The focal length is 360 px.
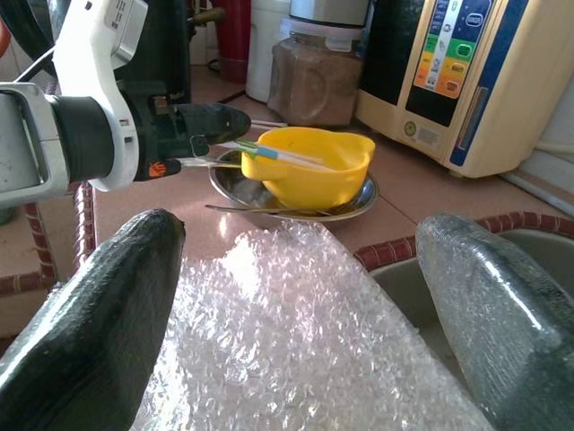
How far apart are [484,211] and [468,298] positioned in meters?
0.365

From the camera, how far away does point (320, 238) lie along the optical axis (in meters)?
0.251

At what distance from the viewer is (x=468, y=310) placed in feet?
0.246

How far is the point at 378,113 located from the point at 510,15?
19.6 centimetres

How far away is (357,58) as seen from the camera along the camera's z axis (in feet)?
1.631

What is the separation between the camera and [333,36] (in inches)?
18.61

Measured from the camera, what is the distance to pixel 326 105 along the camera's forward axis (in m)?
0.515

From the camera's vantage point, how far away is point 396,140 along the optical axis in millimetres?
486

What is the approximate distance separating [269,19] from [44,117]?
18.57 inches

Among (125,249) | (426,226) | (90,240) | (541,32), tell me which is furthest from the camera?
(541,32)

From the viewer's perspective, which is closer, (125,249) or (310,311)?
(125,249)

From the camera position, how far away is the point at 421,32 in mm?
424

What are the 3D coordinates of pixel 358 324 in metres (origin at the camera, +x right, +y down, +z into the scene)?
(0.039, 0.062, 0.191)

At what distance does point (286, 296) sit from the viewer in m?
0.210

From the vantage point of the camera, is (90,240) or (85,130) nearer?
(85,130)

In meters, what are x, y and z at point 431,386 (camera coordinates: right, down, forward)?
(0.067, 0.081, 0.161)

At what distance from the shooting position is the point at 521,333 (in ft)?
0.199

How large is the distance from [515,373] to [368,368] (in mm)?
117

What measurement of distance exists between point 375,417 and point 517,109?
372 mm

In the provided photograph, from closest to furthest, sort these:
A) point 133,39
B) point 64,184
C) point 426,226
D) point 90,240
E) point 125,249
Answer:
point 125,249, point 426,226, point 64,184, point 133,39, point 90,240

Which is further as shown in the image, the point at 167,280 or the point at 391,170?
the point at 391,170

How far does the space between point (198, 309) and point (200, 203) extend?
15.2 centimetres

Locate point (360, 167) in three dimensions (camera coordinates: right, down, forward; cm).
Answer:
(6.6, -3.7, 31.5)
